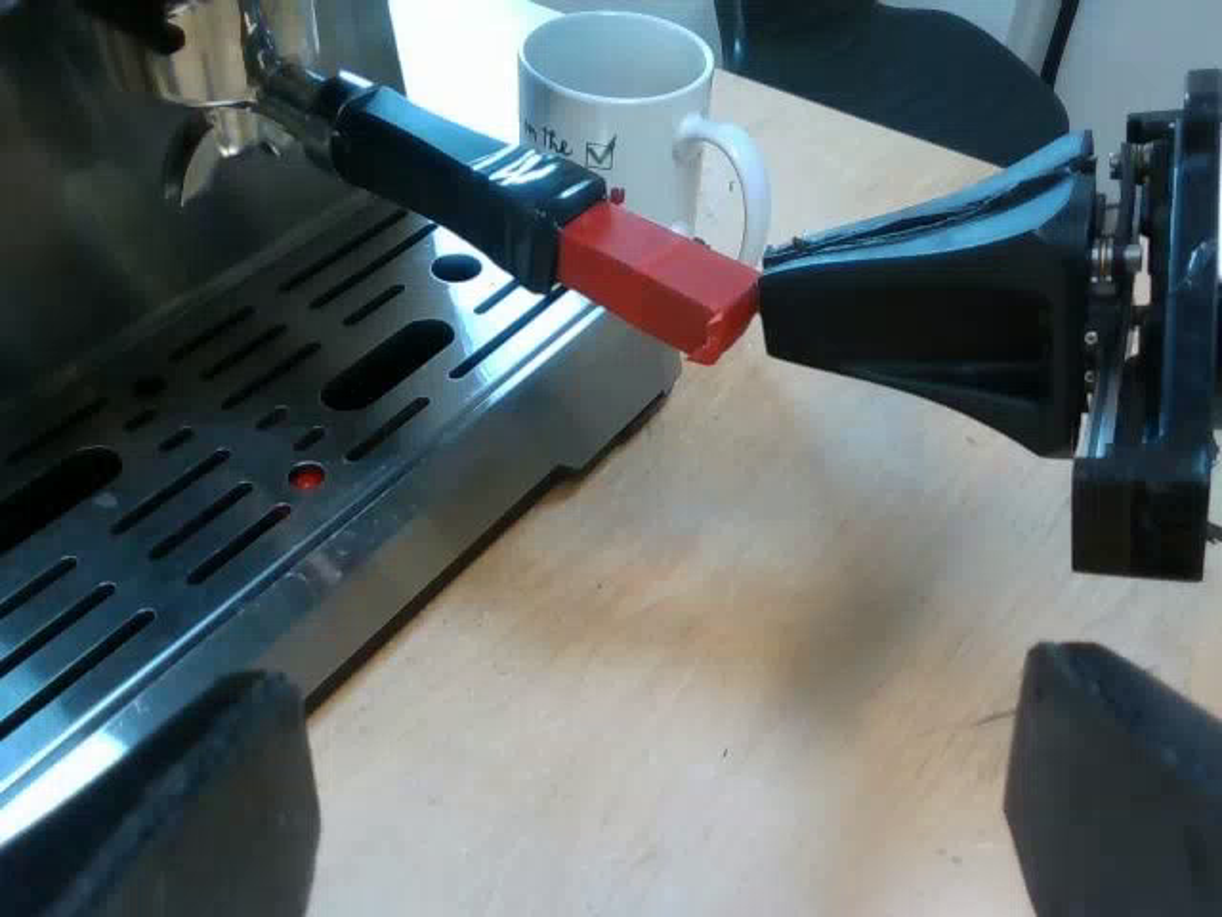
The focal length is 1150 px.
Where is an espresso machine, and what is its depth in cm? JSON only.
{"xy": [281, 396], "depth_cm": 37.5}
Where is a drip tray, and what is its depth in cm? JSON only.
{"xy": [239, 497], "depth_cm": 34.9}
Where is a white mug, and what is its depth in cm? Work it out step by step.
Position in the image: (617, 132)
Edge pixels: (519, 50), (767, 174)
Apparent span = √((767 − 519)² + (174 − 50)²) = 277 px
Actual span ≈ 11.5 cm
Depth = focal length × actual span ÷ apparent span = 1150 × 11.5 ÷ 277 = 47.7 cm
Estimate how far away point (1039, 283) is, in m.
0.23
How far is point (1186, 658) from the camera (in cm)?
39.4
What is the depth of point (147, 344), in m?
0.39
